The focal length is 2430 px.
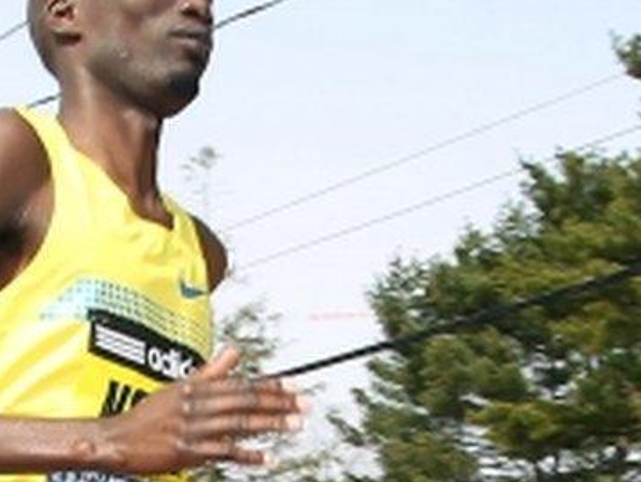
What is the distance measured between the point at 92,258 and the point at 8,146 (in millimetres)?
191

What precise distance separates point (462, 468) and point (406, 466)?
2.80 ft

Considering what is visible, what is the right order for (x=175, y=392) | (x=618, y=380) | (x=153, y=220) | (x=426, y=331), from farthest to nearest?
(x=618, y=380) → (x=426, y=331) → (x=153, y=220) → (x=175, y=392)

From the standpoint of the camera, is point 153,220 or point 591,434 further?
point 591,434

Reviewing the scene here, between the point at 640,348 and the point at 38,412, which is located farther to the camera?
the point at 640,348

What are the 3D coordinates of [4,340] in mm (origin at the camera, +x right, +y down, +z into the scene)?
(-419, 132, 3238)

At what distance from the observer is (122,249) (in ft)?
10.9

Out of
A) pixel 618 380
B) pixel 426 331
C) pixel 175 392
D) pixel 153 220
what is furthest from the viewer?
pixel 618 380

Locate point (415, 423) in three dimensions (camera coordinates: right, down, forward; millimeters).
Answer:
(1441, 2760, 36784)

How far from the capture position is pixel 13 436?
3.00 m

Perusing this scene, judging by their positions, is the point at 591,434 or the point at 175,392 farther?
the point at 591,434

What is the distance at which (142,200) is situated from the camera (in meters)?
3.45

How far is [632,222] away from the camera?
3128 centimetres

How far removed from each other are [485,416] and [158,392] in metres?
31.5

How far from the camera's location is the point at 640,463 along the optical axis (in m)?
35.0

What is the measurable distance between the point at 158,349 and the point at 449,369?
32198 millimetres

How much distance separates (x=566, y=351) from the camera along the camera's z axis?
35.7 metres

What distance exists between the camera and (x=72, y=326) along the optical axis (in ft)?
10.6

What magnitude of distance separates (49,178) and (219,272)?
1.99 ft

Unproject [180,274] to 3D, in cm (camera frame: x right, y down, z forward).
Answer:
(-20, 5, 343)

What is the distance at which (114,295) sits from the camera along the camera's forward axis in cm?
328

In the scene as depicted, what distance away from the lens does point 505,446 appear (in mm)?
34128

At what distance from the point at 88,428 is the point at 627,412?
30.5m
